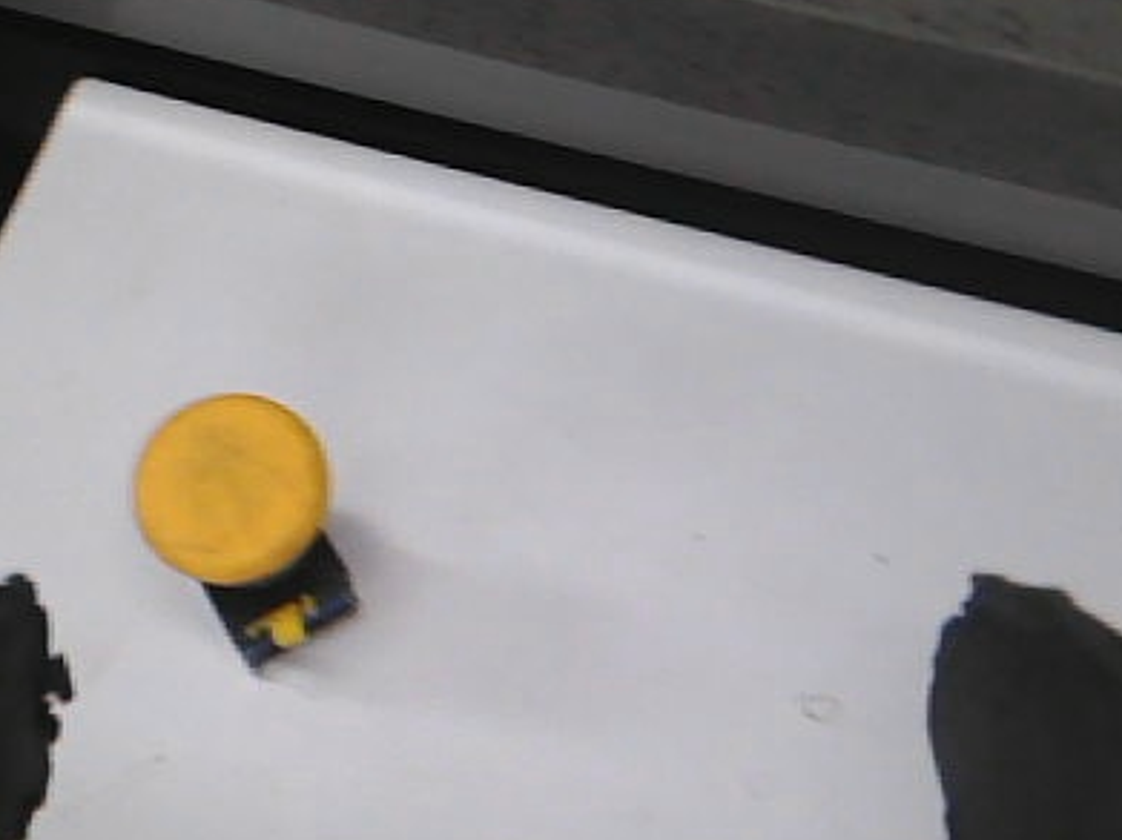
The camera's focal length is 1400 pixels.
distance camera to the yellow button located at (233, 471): 27 cm
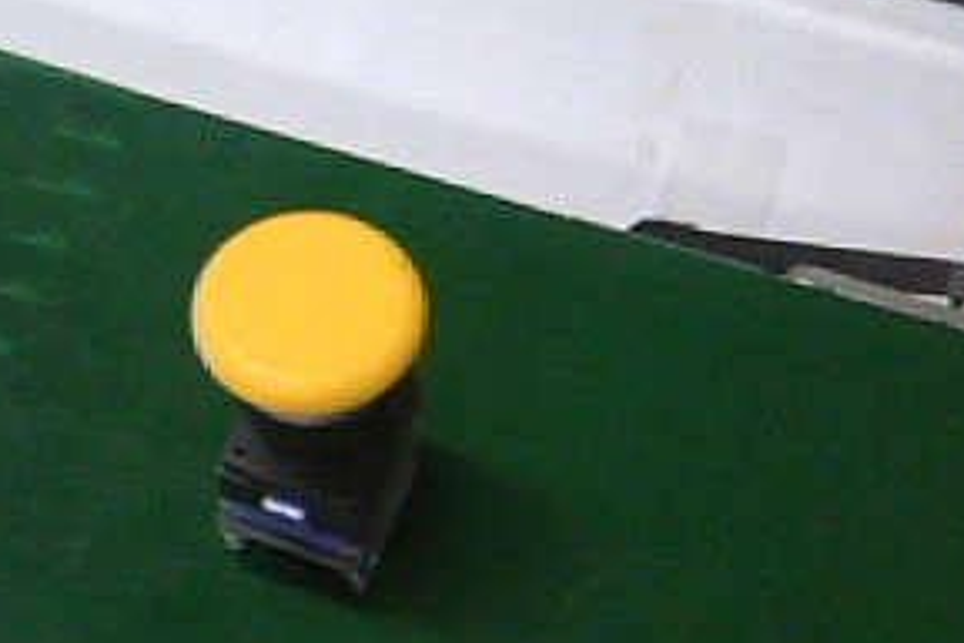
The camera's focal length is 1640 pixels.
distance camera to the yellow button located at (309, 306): 26 cm
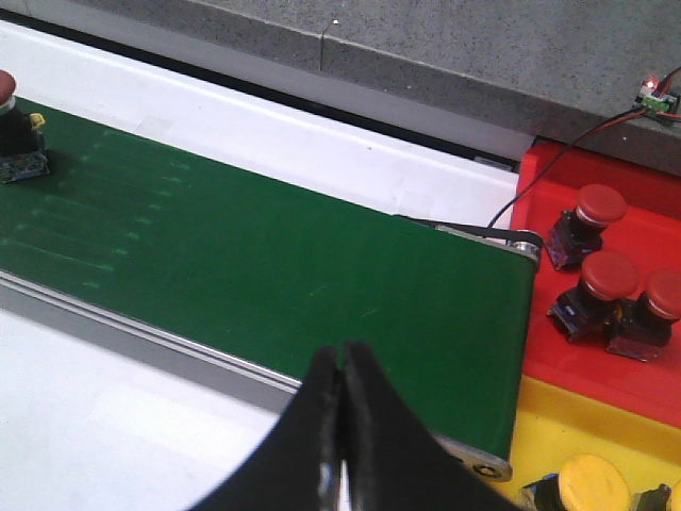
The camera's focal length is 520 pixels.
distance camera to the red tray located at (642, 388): 40 cm
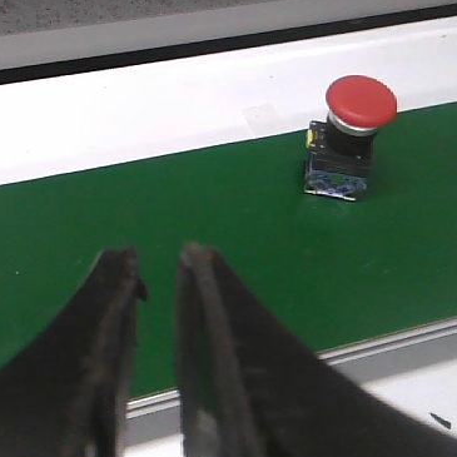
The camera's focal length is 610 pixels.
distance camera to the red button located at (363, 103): 34 cm
